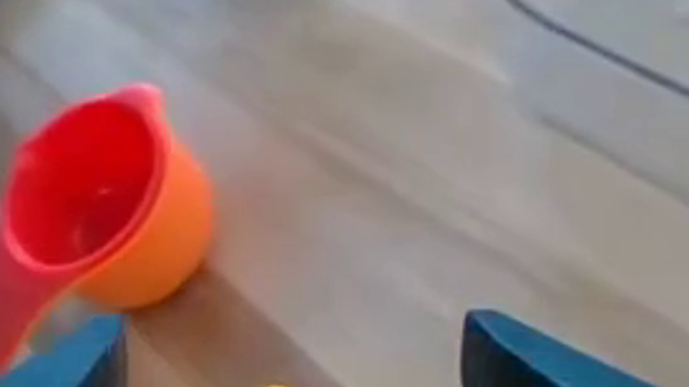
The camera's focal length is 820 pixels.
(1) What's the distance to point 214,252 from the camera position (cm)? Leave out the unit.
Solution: 35.7
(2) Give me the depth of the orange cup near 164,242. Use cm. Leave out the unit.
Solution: 32.1
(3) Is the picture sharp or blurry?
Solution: Blurry
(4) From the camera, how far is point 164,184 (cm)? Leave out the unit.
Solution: 31.2
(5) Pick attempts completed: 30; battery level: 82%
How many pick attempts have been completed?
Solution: 30 attempts
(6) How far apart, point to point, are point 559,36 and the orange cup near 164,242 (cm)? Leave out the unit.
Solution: 18.0
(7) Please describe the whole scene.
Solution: A red cup sits nested inside an orange one on a pale, wood-look surface. Two blue gripper fingers show along the bottom edge, with a small bit of something yellow between them. A thin dark line, perhaps a cable, crosses the upper right corner.
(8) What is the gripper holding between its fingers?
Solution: The gripper doesn't appear to be holding anything.
